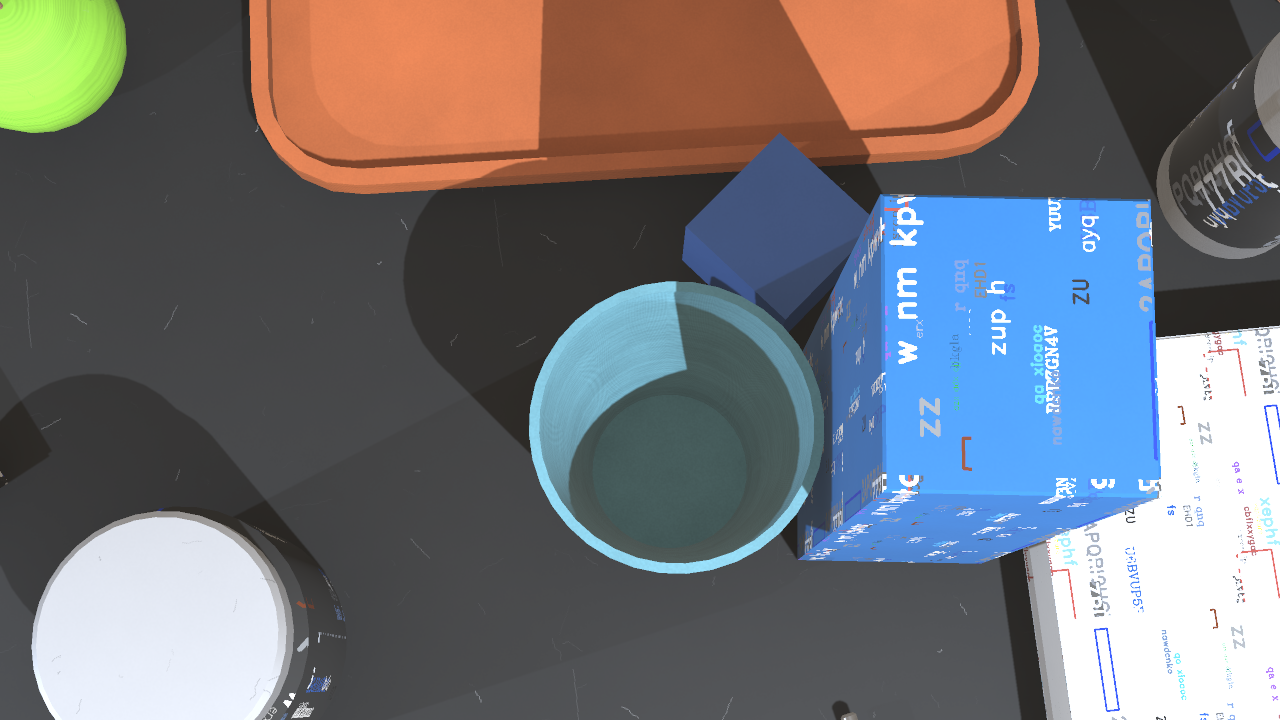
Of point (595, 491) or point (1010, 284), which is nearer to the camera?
point (1010, 284)

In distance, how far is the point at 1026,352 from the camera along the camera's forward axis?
0.40 metres

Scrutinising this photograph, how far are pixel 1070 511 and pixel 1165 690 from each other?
16.4cm

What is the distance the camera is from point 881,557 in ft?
1.91

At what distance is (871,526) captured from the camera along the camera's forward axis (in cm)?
47.5

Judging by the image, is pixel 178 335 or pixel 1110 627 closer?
pixel 1110 627

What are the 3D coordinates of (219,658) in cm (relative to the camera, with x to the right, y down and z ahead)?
(-12.3, 8.8, 50.1)

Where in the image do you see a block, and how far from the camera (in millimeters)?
[776, 234], 577 millimeters

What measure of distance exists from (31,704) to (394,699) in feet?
0.41

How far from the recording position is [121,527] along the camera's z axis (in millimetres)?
508

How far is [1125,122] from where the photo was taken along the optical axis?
63.3cm

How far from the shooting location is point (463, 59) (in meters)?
0.63

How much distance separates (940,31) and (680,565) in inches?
9.95

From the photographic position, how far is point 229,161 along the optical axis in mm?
629

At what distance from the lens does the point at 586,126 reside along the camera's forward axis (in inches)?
24.76

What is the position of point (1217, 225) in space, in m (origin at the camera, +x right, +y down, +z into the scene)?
(0.201, -0.047, 0.596)

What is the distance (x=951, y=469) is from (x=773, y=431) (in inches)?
6.43

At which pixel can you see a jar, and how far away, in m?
[188,624], 0.503 m
